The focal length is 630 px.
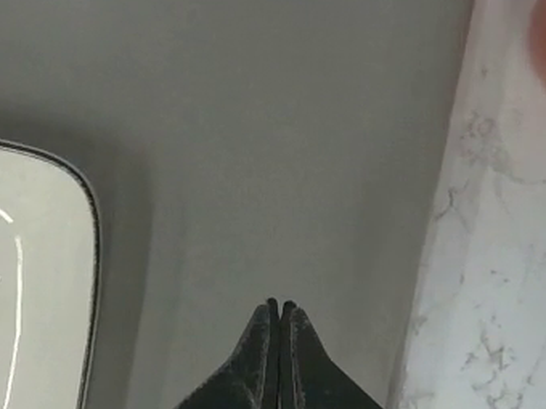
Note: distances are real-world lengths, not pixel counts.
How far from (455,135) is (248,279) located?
0.10 meters

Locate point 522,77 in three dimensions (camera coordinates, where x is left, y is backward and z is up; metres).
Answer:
(-0.095, -0.237, 0.048)

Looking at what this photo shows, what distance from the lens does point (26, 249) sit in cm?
21.3

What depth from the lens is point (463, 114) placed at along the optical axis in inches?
9.37

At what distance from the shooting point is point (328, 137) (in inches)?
9.11

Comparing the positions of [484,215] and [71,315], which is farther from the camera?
[484,215]

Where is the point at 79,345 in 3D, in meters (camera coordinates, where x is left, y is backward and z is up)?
(0.066, -0.212, -0.048)

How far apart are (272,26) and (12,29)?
0.09 metres

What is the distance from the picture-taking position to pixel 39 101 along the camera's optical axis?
0.744 feet

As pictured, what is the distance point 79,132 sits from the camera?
22.9cm

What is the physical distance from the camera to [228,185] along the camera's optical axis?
233mm

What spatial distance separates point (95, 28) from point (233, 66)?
0.164ft

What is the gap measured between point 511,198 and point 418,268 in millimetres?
46

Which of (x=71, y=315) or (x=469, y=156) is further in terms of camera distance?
(x=469, y=156)

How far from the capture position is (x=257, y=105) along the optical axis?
229 mm

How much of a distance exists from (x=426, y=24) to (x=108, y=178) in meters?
0.13

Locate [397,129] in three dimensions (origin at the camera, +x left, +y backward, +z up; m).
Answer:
(-0.046, -0.232, 0.028)

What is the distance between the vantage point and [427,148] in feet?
0.77

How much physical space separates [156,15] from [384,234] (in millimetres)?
115

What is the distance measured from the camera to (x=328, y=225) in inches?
9.28

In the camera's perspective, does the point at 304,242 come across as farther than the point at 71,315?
Yes
